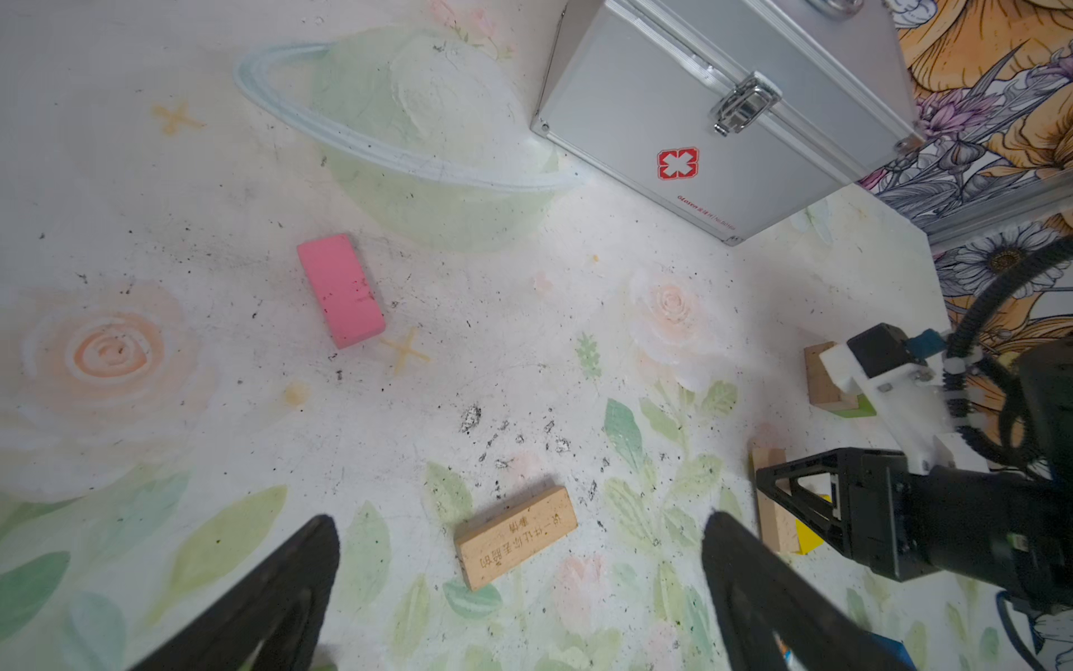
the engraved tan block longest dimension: 74 millimetres.
